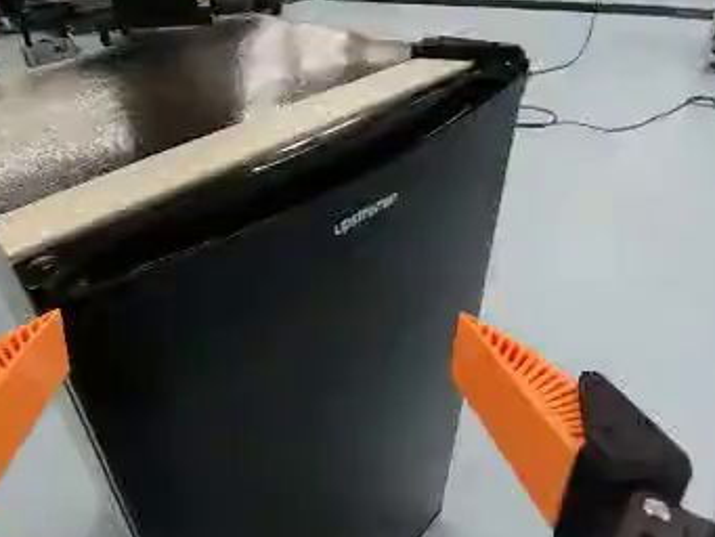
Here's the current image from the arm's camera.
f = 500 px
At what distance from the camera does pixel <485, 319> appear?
It's roughly 53.5 in from the lens.

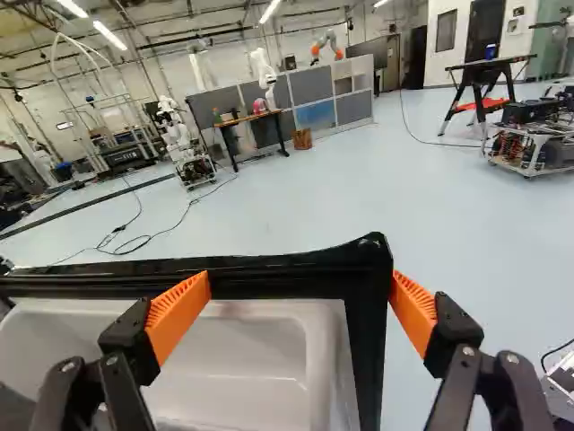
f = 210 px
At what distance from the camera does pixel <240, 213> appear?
It's roughly 84.5 in from the lens.

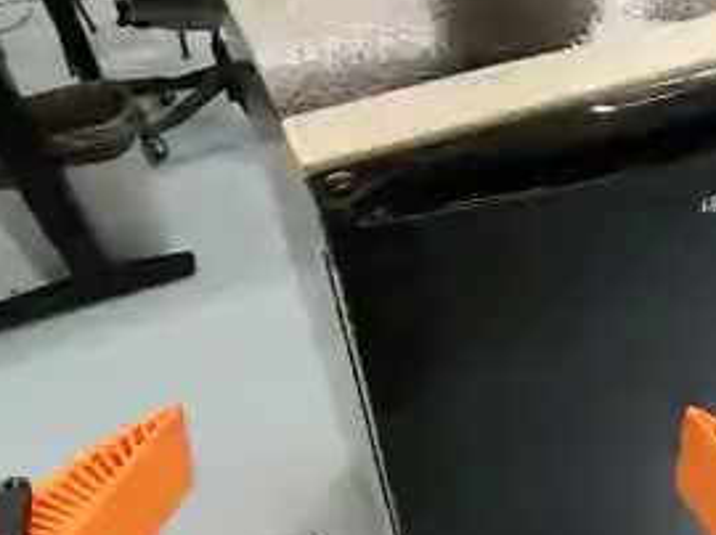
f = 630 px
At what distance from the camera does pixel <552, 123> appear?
It's roughly 11.6 in from the lens.

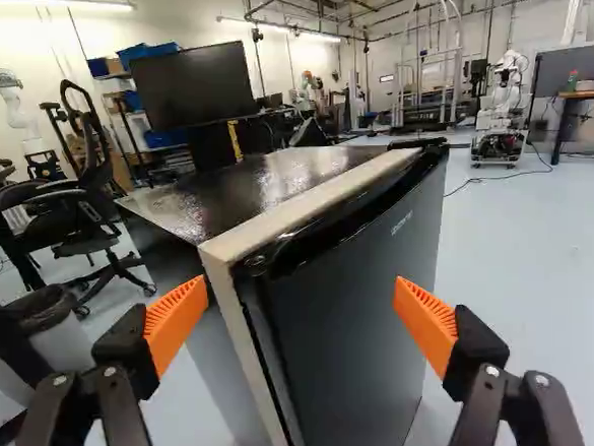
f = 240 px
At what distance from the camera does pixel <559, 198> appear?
It's roughly 73.1 in from the lens.

